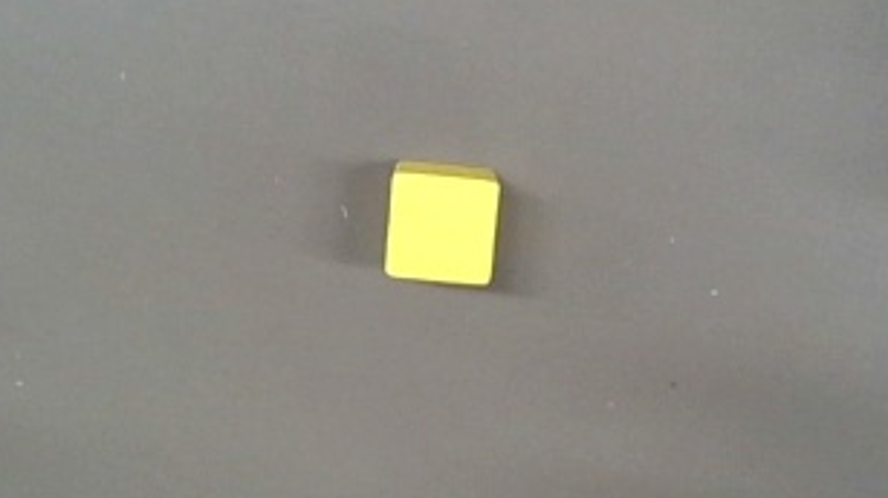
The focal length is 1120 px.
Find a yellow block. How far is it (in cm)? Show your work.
Location: (444, 207)
Opposite edges: (437, 282), (448, 167)
Size in pixels = sqrt((448 - 437)^2 + (282 - 167)^2) = 116 px
True size: about 5.4 cm
Depth = focal length * true size / size in pixels = 1120 * 5.4 / 116 = 52.1 cm
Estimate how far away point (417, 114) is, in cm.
55.9
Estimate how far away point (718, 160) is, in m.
0.564
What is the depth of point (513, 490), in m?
0.593
